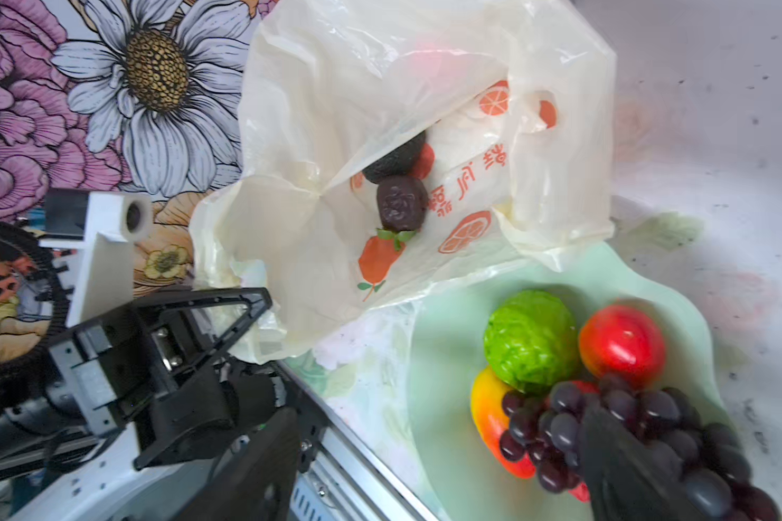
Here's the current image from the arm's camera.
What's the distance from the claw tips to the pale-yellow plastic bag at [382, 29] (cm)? About 30.6 cm straight-line.
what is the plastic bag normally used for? carrying shopping
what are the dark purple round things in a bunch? grapes
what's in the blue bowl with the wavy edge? it's pale green, and holds fake-looking fruit and veg
